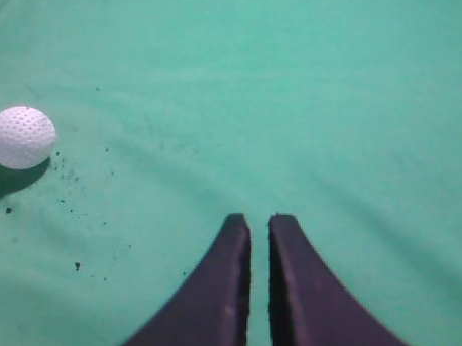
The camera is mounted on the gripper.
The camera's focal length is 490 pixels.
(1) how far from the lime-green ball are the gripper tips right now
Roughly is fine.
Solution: I can't see the lime-green ball here.
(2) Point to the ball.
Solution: (x=21, y=136)
